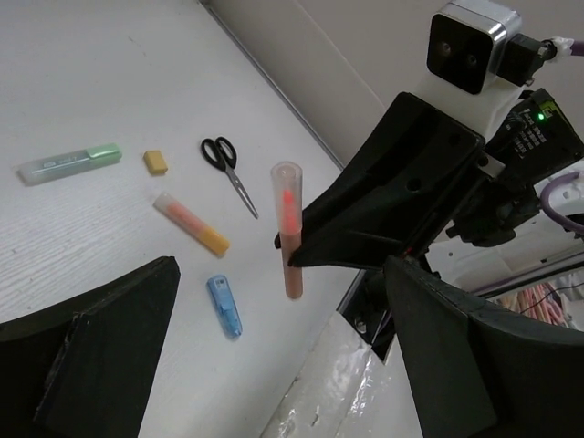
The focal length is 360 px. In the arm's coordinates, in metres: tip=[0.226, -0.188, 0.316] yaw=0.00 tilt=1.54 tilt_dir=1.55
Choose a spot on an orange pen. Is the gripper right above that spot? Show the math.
Orange pen: pixel (290, 200)
Where the gripper would land: (103, 393)
Offset right in the picture ≈ 0.001 m
Offset up in the picture ≈ 0.031 m
Picture right, in the arm's axes = (cos(yaw), sin(yaw)) = (cos(0.00), sin(0.00)) = (1.000, 0.000)
Picture up, in the arm's axes = (-sin(yaw), cos(yaw)) = (0.000, 1.000)
Move = offset right × picture right + offset up × picture up = 0.001 × (1.000, 0.000) + 0.031 × (0.000, 1.000) = (0.001, 0.031) m
New position = tip + move = (0.226, -0.188) + (0.001, 0.031) = (0.227, -0.157) m
Distance to move = √(0.001² + 0.031²) = 0.031 m
Lined up (within 0.02 m)? 0.031 ≥ 0.02, so no
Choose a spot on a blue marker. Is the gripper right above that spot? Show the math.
Blue marker: pixel (217, 285)
Where the gripper would land: (103, 393)
Offset right in the picture ≈ 0.099 m
Offset up in the picture ≈ 0.144 m
Picture right, in the arm's axes = (cos(yaw), sin(yaw)) = (cos(0.00), sin(0.00)) = (1.000, 0.000)
Picture up, in the arm's axes = (-sin(yaw), cos(yaw)) = (0.000, 1.000)
Move = offset right × picture right + offset up × picture up = 0.099 × (1.000, 0.000) + 0.144 × (0.000, 1.000) = (0.099, 0.144) m
New position = tip + move = (0.226, -0.188) + (0.099, 0.144) = (0.325, -0.044) m
Distance to move = √(0.099² + 0.144²) = 0.175 m
Lined up (within 0.02 m)? 0.175 ≥ 0.02, so no
